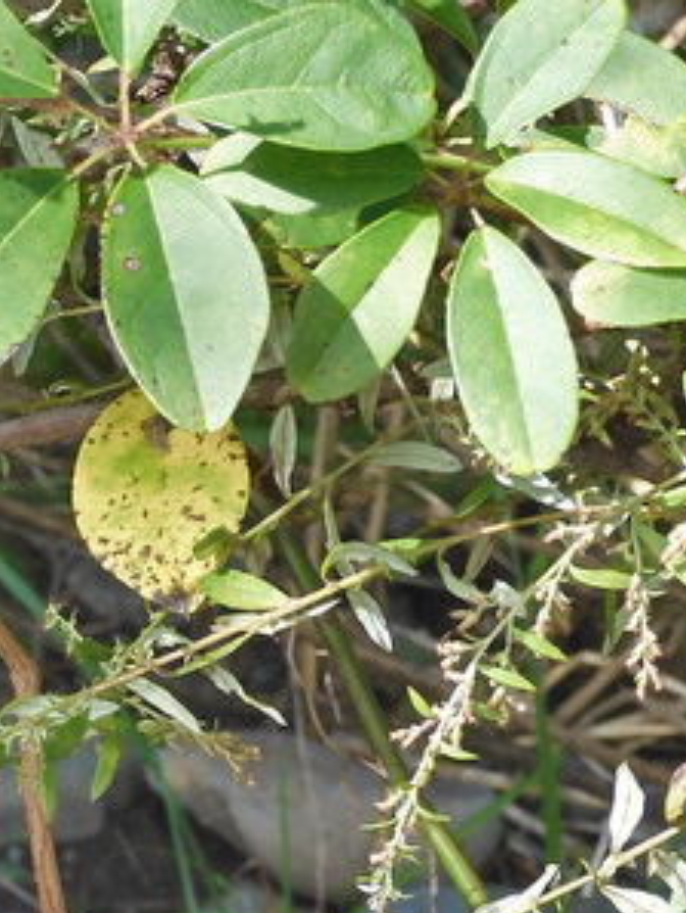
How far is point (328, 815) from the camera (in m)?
1.462
